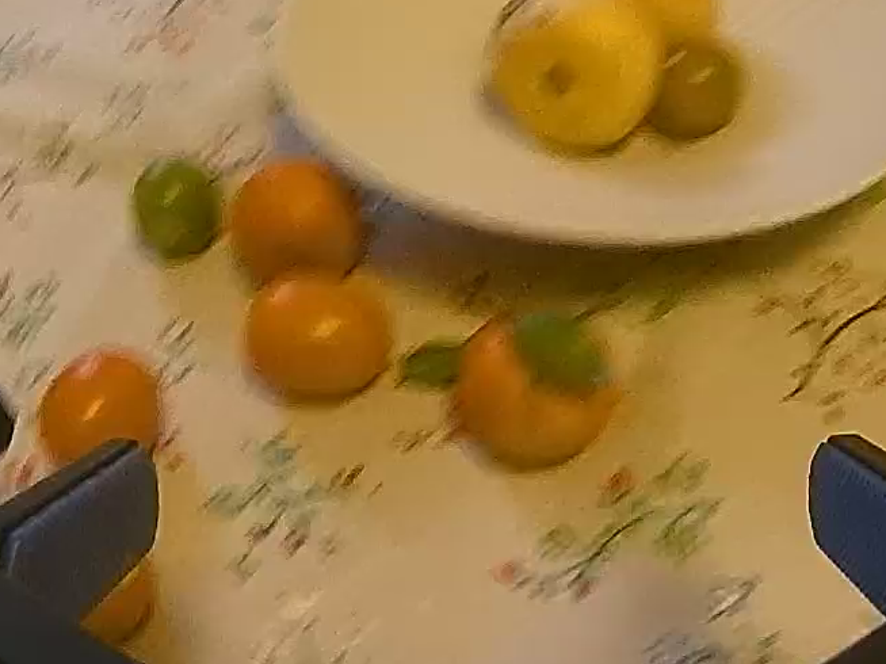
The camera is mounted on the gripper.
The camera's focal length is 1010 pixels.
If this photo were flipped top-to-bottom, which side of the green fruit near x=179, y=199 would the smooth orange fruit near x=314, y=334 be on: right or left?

right

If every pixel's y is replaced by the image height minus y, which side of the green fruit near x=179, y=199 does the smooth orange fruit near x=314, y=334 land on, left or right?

right

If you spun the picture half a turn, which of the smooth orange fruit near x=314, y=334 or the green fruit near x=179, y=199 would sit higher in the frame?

the smooth orange fruit

